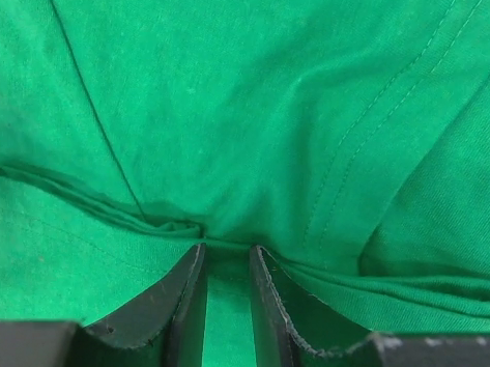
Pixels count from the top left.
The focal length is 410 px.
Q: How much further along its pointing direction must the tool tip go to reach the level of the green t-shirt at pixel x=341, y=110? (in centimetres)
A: 1.8 centimetres
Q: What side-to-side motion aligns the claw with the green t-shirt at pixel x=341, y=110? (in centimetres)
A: 3.5 centimetres right
